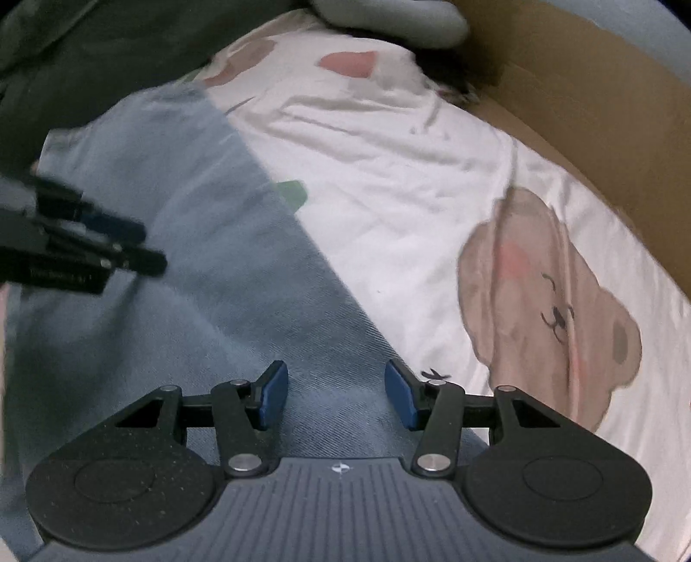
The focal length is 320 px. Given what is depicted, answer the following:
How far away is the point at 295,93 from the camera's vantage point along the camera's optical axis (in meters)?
0.311

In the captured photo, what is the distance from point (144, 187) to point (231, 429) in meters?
0.226

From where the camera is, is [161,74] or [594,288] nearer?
[594,288]

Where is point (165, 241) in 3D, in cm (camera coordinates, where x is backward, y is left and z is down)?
(-19.4, 12.4, -3.7)

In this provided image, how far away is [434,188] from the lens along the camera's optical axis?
25.5 centimetres

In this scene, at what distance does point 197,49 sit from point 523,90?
531 millimetres

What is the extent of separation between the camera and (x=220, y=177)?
0.208m

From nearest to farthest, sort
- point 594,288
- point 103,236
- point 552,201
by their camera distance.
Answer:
point 103,236 < point 594,288 < point 552,201

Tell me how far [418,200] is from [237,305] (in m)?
0.166

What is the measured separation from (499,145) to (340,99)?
180mm

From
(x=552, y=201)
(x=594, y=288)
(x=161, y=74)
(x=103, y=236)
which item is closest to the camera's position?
(x=103, y=236)

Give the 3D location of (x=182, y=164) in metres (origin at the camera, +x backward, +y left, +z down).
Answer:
(-0.220, 0.132, -0.105)

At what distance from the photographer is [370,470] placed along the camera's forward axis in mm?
57

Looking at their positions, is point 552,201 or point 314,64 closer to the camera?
point 552,201

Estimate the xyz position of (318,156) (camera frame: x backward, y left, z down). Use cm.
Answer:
(-27.2, 2.5, -12.5)

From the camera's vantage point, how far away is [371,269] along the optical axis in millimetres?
211

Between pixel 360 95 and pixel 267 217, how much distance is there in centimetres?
21.9

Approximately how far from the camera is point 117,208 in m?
0.196

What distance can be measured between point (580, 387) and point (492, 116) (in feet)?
1.287

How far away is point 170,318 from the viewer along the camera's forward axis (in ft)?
0.512

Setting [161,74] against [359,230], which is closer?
[359,230]

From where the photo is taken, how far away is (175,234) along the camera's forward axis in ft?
0.640

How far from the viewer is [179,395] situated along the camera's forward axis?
80mm
